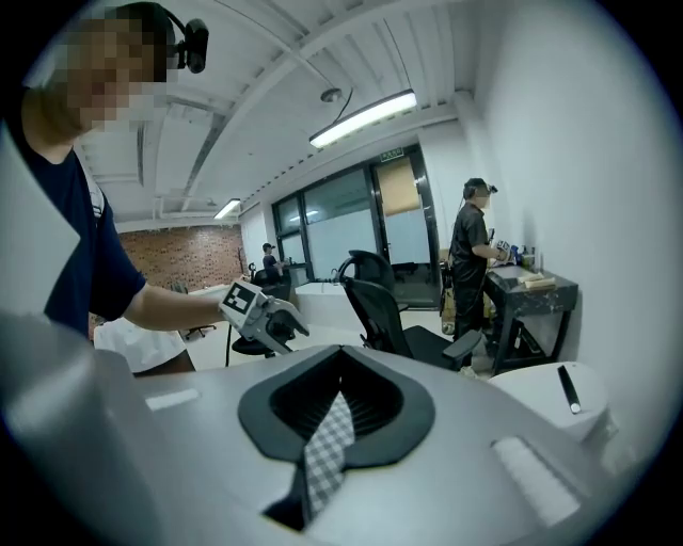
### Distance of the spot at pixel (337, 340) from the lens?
2.09 m

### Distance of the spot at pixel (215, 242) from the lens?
3.68 m

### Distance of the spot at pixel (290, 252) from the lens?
3.86 m

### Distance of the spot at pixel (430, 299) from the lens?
2.50 m

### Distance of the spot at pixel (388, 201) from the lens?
2.52 m

